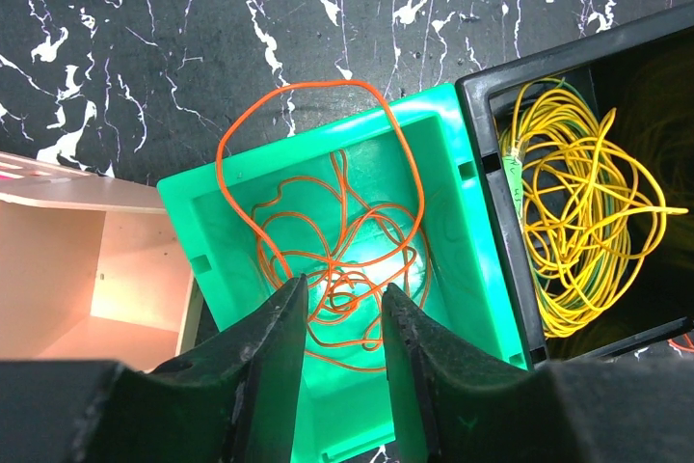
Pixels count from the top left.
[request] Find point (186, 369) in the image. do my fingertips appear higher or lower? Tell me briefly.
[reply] In the image, the fingertips appear higher than point (186, 369).
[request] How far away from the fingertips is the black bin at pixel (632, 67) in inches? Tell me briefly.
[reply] 7.5 inches away.
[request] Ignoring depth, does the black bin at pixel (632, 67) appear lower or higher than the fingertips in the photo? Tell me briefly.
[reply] The black bin at pixel (632, 67) is higher in the photo.
